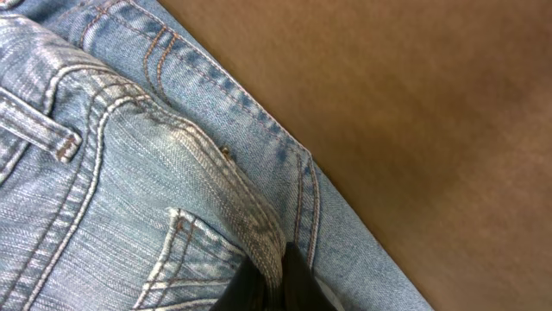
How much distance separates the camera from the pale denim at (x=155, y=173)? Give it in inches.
4.0 inches or so.

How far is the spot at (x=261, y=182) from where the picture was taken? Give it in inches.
The camera is 4.1 inches from the spot at (x=261, y=182).

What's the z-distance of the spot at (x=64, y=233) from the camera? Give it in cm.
I'd say 10.5 centimeters.

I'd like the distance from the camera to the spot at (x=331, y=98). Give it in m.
That's 0.095 meters.

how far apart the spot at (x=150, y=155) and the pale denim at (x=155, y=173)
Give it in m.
Looks like 0.007 meters.

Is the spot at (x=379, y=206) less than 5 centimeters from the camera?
no

